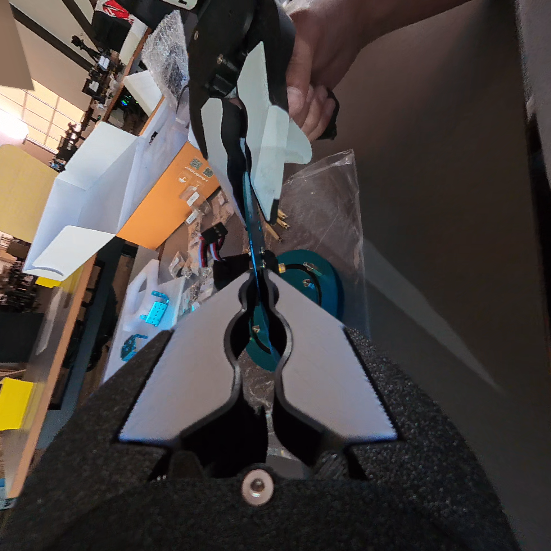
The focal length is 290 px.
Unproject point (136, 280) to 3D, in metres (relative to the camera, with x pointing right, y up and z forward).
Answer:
(-0.308, -0.016, 0.625)

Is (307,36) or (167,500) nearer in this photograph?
(167,500)

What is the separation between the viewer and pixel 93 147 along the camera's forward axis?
2.592ft

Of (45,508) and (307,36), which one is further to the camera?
(307,36)

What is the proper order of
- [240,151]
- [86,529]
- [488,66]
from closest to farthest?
1. [86,529]
2. [240,151]
3. [488,66]

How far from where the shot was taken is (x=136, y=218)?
1.850 ft

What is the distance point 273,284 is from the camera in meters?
0.120

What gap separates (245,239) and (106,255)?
3.721ft

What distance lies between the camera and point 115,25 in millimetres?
3384

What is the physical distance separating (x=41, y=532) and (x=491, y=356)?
216 mm

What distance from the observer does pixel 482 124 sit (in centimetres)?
23.7

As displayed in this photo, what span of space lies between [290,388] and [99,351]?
170.8cm

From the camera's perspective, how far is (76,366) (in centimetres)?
114.2

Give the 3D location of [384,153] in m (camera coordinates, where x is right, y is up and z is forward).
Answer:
(0.102, 0.113, 0.292)

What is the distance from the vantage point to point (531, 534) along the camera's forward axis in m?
0.139

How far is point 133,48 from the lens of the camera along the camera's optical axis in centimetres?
249.0

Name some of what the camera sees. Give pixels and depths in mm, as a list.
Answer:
- plate (254, 216): 168 mm
- open white box (92, 186): 890 mm

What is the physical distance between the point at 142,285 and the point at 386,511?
663 millimetres
